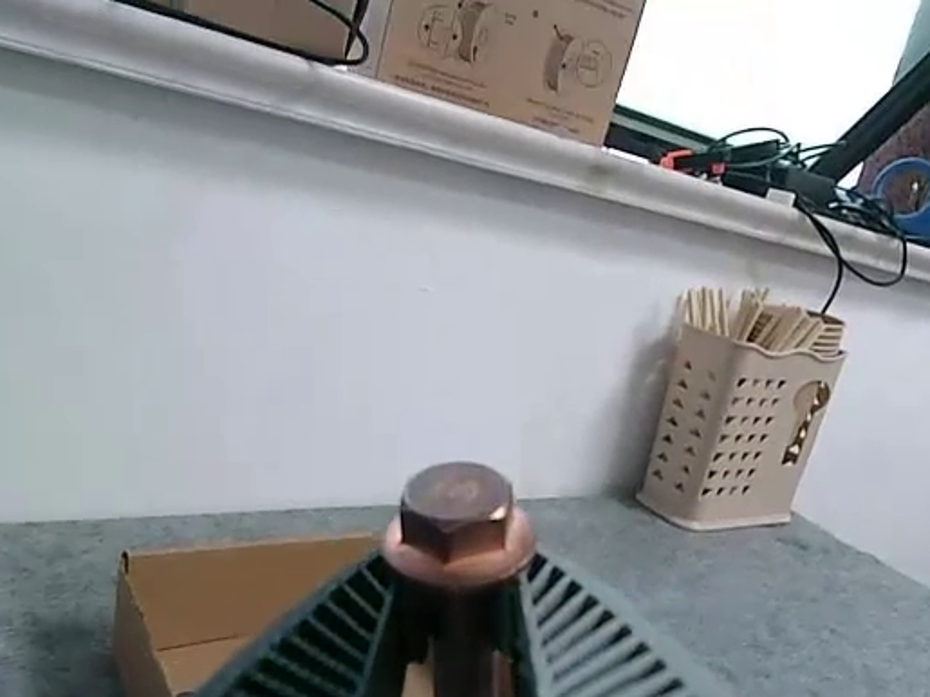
Input: Can you tell me whether the basket or the bolt is closer to the camera?
Output: bolt
Input: Could you tell me the width of the bolt in cm?
Output: 1.5
